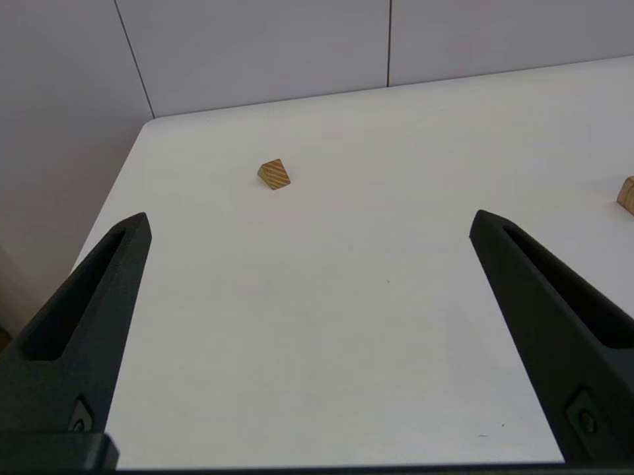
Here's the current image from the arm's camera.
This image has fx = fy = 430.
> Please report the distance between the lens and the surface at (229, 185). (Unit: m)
0.529
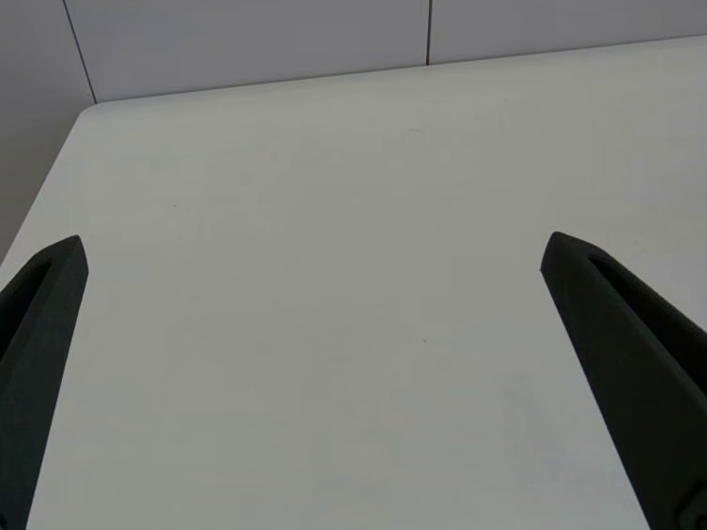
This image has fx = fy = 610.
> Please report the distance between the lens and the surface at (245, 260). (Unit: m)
0.460
